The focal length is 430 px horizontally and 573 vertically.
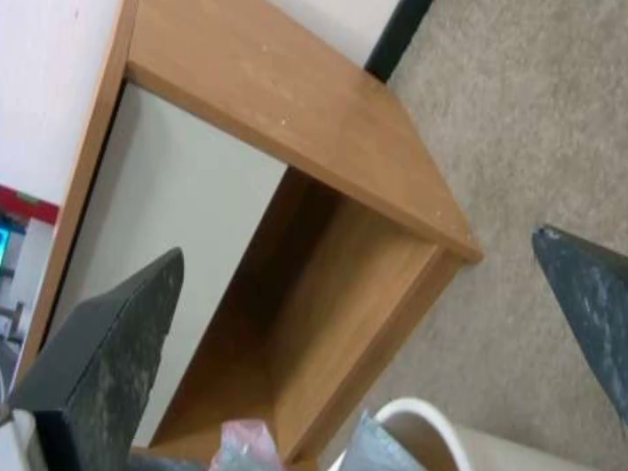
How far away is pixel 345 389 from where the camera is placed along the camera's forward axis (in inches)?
25.66

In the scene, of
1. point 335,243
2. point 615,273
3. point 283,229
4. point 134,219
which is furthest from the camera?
point 283,229

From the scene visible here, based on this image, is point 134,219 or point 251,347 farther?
point 251,347

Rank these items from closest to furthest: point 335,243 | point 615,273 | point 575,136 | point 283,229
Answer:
1. point 615,273
2. point 575,136
3. point 335,243
4. point 283,229

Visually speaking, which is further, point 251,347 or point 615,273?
point 251,347

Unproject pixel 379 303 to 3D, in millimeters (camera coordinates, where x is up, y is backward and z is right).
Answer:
(-69, -595, 90)

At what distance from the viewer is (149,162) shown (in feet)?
1.236

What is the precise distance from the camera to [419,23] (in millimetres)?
763

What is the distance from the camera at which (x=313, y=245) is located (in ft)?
2.489

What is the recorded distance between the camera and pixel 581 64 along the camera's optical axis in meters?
0.495

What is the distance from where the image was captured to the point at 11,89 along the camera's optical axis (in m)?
0.658

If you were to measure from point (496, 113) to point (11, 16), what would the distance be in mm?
688

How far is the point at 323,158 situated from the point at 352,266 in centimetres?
25.2

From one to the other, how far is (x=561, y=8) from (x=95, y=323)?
2.027ft

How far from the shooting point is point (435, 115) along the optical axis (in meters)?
0.680

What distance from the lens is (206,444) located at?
0.630m

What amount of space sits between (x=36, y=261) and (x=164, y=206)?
86.7cm

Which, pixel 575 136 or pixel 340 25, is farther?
pixel 340 25

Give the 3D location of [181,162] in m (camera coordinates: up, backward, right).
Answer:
(0.049, -0.385, -0.116)

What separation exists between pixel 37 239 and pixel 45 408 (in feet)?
3.829

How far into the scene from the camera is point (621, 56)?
45.8cm

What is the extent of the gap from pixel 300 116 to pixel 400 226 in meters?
0.206

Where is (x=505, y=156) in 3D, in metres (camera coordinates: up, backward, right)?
(0.077, -0.557, 0.251)
